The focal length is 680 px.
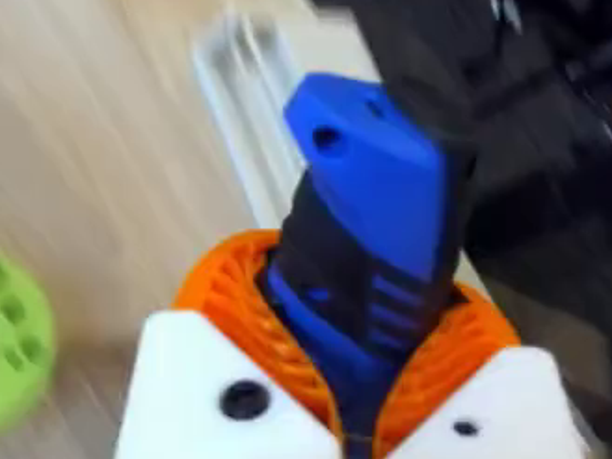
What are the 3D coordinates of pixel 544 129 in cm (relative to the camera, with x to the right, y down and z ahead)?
(95.9, -40.5, 267.9)

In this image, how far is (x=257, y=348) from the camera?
0.520 feet

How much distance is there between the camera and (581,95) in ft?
10.00

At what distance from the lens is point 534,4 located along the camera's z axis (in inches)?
120.70

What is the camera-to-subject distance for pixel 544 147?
2.62 meters

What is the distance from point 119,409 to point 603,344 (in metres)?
2.23

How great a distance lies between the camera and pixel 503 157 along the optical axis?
240.2 cm

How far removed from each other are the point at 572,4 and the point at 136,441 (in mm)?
2293

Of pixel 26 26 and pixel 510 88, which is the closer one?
pixel 26 26

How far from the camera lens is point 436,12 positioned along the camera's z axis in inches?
98.03

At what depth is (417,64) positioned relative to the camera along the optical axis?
7.516ft

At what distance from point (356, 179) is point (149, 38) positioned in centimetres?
33.3

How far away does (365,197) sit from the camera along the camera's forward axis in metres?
0.14

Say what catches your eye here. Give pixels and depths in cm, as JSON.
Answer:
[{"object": "screwdriver", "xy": [361, 236], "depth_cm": 14.4}]

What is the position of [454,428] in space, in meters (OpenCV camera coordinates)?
(0.025, 0.034, 0.114)

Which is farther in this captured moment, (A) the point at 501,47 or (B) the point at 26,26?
(A) the point at 501,47

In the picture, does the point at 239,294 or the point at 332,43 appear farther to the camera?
the point at 332,43

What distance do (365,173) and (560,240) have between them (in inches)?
96.22
